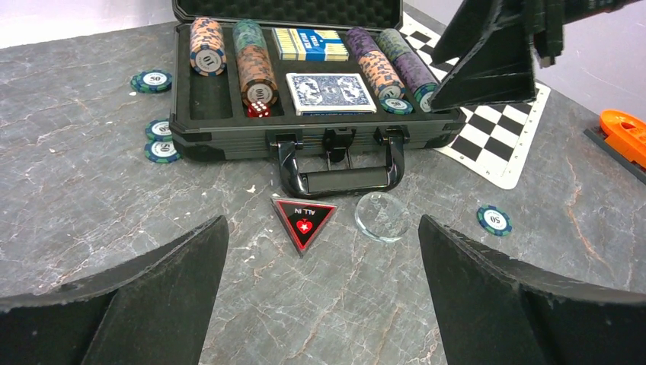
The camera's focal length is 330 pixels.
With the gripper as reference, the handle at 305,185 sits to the left.
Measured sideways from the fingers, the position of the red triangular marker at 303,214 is 2.1 cm left.
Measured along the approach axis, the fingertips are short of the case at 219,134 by 15.4 cm.
